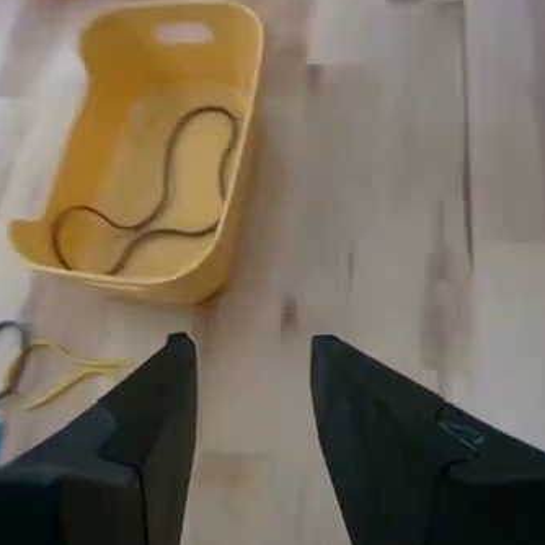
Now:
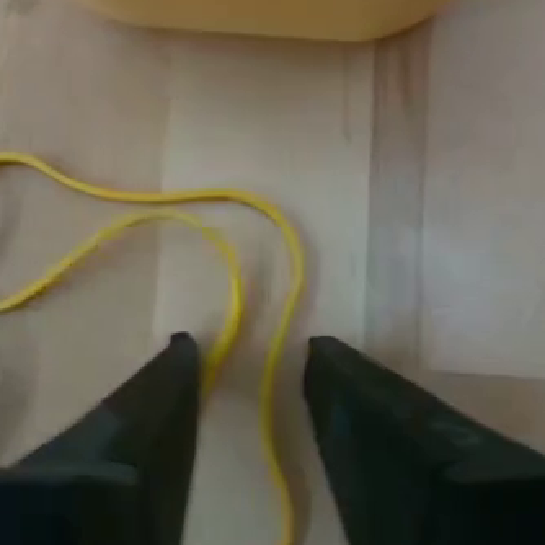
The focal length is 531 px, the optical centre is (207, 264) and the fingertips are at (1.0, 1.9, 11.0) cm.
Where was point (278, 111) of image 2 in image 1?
[153, 331]
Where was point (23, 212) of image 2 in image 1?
[46, 366]
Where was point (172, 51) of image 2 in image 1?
[115, 306]
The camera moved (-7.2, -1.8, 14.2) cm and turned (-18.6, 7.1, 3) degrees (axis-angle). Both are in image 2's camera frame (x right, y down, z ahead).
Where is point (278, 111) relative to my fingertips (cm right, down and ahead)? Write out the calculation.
Same point in image 1: (153, 331)
Lens distortion: small
Without the rotation = (153, 331) rotated by (18.6, -7.1, -3) degrees = (83, 161)
Parallax in x = 83 − 278 = -195 px
Pixels from centre = 83 − 207 = -124 px
Depth = (focal length × move right − pixels from centre × move ahead) / parallax = (531 × (-7.2) − (-124) × 14.2) / (-195) = (-3823.2 − (-1760.8)) / (-195) = -2062.4 / (-195) = 10.6 cm
Right of the camera = (x − centre x) × depth / focal length = (278 − 207) × 10.6 / 531 = 1.4 cm
Down from the camera = (y − centre y) × depth / focal length = (111 − 264) × 10.6 / 531 = -3.1 cm
From the fingertips = (right, down, depth) − fingertips = (1.4, -3.1, 10.6) − (1.0, 1.9, 11.0) = (0.4, -5.0, -0.4) cm
Between the fingers? no
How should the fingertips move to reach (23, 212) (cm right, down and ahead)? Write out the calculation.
Same point in image 1: (46, 366)
Lens distortion: small
Without the rotation = (46, 366) rotated by (18.6, -7.1, -3) degrees = (-26, 203)
Parallax in x = -26 − 23 = -49 px
Pixels from centre = -26 − 207 = -233 px
Depth = (focal length × move right − pixels from centre × move ahead) / parallax = (531 × (-7.2) − (-233) × 14.2) / (-49) = (-3823.2 − (-3308.6)) / (-49) = -514.6 / (-49) = 10.5 cm
Right of the camera = (x − centre x) × depth / focal length = (23 − 207) × 10.5 / 531 = -3.6 cm
Down from the camera = (y − centre y) × depth / focal length = (212 − 264) × 10.5 / 531 = -1.0 cm
From the fingertips = (right, down, depth) − fingertips = (-3.6, -1.0, 10.5) − (1.0, 1.9, 11.0) = (-4.6, -2.9, -0.5) cm
Between the fingers? no
